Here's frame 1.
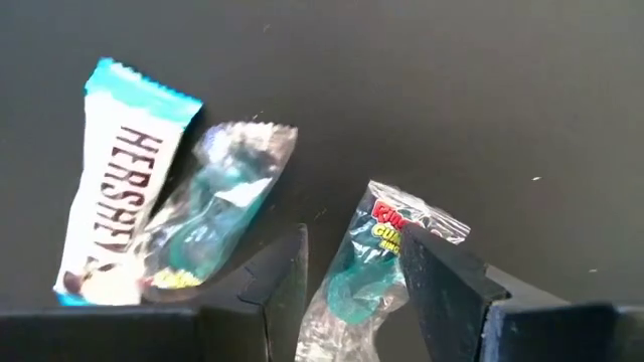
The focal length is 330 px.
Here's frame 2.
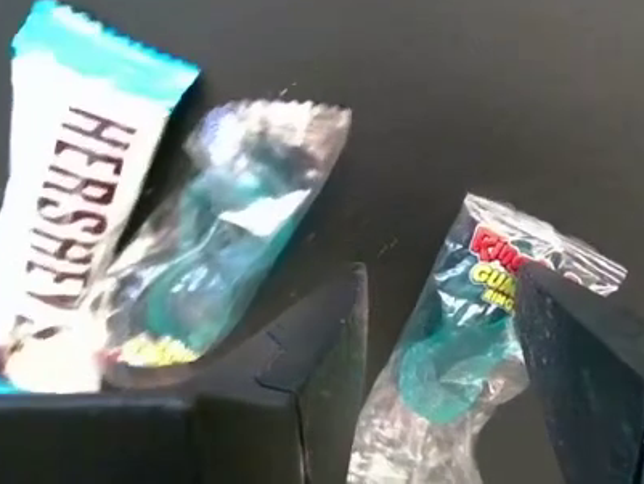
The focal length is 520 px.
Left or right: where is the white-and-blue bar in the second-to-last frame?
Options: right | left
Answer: left
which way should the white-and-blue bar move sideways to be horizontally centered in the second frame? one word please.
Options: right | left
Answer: right
